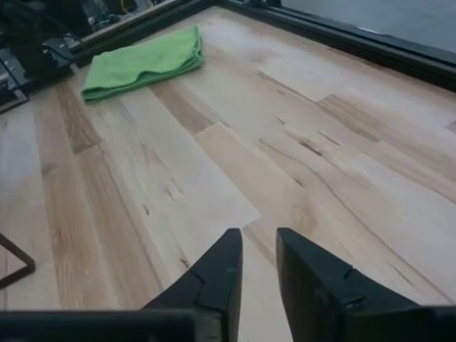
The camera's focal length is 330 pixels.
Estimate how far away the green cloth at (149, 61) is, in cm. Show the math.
Actual size ≈ 18.9 cm
Opposite edges: (86, 81), (200, 45)
Apparent size = √((200 - 86)² + (81 - 45)²) = 120 px
Depth = focal length · actual size / apparent size = 330 · 18.9 / 120 = 52.0 cm
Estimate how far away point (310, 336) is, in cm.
7.5
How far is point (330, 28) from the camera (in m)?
0.446
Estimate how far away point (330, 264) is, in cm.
7.6
